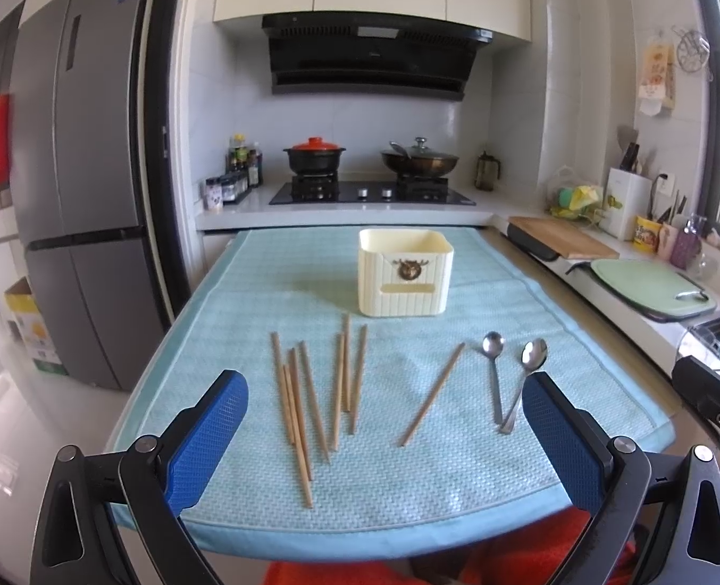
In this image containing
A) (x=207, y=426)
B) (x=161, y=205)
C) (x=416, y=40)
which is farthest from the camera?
(x=416, y=40)

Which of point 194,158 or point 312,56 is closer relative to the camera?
point 194,158

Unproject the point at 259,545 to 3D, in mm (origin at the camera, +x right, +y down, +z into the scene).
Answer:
(-104, 250, 243)

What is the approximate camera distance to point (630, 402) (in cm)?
35.9

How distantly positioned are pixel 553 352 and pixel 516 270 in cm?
34.5

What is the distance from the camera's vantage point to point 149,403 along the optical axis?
37.7 cm

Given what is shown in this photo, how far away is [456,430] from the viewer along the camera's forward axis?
14.55 inches

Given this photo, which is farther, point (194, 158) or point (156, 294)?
point (156, 294)

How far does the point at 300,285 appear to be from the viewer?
2.286ft

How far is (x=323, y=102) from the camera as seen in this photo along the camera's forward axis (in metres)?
1.351

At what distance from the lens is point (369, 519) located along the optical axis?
270 mm

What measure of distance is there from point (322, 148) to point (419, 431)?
3.566ft

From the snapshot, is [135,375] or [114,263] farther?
[135,375]

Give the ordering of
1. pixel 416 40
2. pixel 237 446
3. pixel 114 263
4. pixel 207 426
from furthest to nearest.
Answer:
pixel 416 40, pixel 114 263, pixel 237 446, pixel 207 426

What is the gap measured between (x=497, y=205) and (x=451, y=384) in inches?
38.44

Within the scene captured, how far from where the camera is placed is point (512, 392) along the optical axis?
0.419 m

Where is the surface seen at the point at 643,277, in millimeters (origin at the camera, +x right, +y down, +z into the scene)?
(687, -30, 582)

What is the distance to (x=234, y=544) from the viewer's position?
0.240m

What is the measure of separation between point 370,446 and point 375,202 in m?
0.920

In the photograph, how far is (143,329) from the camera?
1100 mm

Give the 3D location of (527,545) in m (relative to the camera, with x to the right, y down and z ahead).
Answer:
(0.191, 0.306, 0.266)

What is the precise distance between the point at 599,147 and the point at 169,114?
1486 mm

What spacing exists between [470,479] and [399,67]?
1.451m
